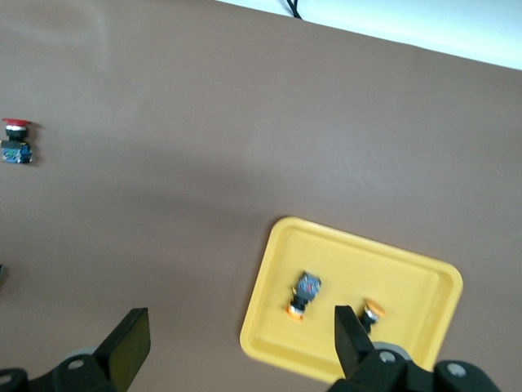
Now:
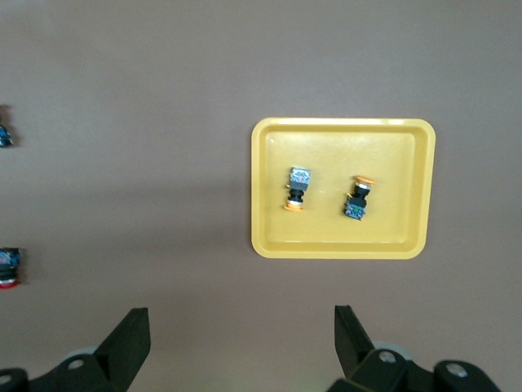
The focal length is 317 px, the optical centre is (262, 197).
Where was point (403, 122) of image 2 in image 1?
[431, 261]
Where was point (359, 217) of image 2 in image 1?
hidden
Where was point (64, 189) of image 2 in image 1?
[67, 222]
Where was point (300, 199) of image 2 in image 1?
[302, 308]
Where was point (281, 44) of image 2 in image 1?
[329, 146]
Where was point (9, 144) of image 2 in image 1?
[27, 162]
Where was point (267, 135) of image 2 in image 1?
[288, 232]
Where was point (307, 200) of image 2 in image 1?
[309, 309]
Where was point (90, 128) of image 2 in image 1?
[111, 170]
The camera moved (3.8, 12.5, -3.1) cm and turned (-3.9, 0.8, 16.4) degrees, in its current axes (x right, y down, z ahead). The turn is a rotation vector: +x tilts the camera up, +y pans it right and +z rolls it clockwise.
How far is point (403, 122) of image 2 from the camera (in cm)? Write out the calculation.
Same point in image 1: (431, 261)
Lens distortion: small
Without the rotation = (431, 261) rotated by (3.9, -0.8, -16.4) degrees = (432, 190)
Parallax in y = 190 − 122 = 68 px
Pixels from centre = 190 − 197 = -7 px
Depth = (focal length × move down − pixels from centre × move ahead) ÷ parallax = (317 × 12.5 − (-7) × (-3.1)) ÷ 68 = (3962.5 − 21.7) ÷ 68 = 3940.8 ÷ 68 = 58.0 cm
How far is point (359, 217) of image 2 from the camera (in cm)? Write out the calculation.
Same point in image 1: hidden, so can't triangulate
Estimated depth ≈ 59.3 cm
